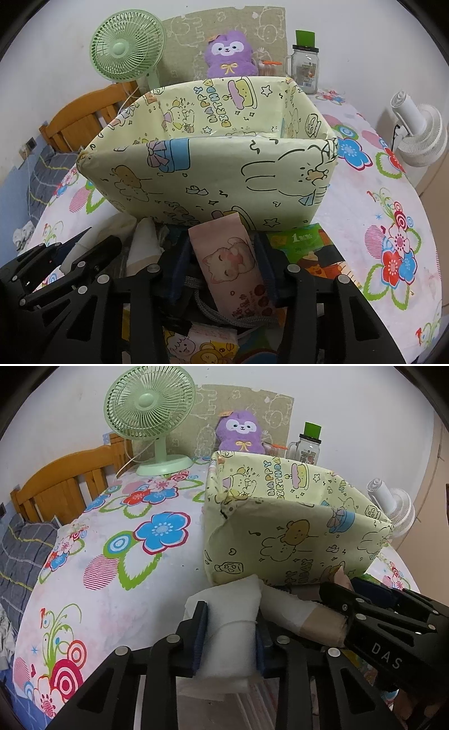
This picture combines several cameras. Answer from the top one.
Give me the difference in range between the green printed packet near <309, 246> and pixel <297, 267>, the first being farther. Answer: With pixel <297, 267> set to zero depth, the green printed packet near <309, 246> sits at 36mm.
How much distance separates the camera from pixel <137, 67>? Answer: From the viewpoint of this photo, pixel <137, 67> is 307mm away.
Not the pixel distance, the real one: how far is the cat near <230, 258> from the green printed packet near <309, 246>? Answer: Between the cat near <230, 258> and the green printed packet near <309, 246>, the distance is 57mm.
Out of pixel <98, 91> and the cat near <230, 258>, which one is the farther away? Answer: From the camera's viewpoint, the farther of pixel <98, 91> and the cat near <230, 258> is pixel <98, 91>.
What depth does the camera see pixel <321, 232> at? Answer: Looking through the camera, pixel <321, 232> is about 116mm away.
Depth estimate for pixel <150, 267>, please. Answer: The camera depth at pixel <150, 267> is 74mm.
Need depth of pixel <282, 111> from the camera. Answer: The distance between the lens and pixel <282, 111> is 191mm.
Compute the depth of pixel <333, 147> in camera coordinates. Answer: Pixel <333, 147> appears at a camera distance of 74mm.
